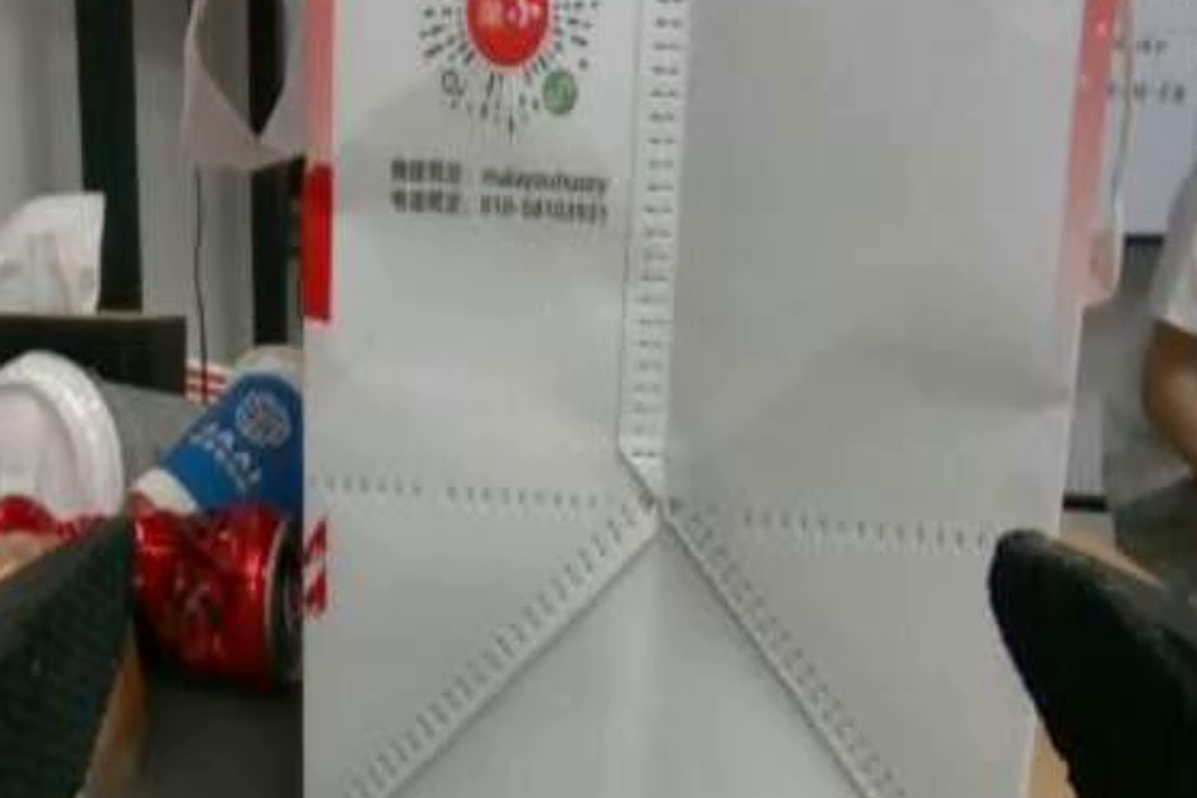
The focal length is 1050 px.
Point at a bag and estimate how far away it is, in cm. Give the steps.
Pixel: (715, 35)
Endpoints: (305, 287), (1073, 361)
Size in the image = sqrt((1073 - 305)^2 + (361 - 287)^2) = 772 px
Actual size ≈ 18.4 cm
Depth = focal length * actual size / size in the image = 1050 * 18.4 / 772 = 25.0 cm
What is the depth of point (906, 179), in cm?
23.7
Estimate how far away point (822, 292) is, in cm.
24.7
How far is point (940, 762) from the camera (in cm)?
25.6
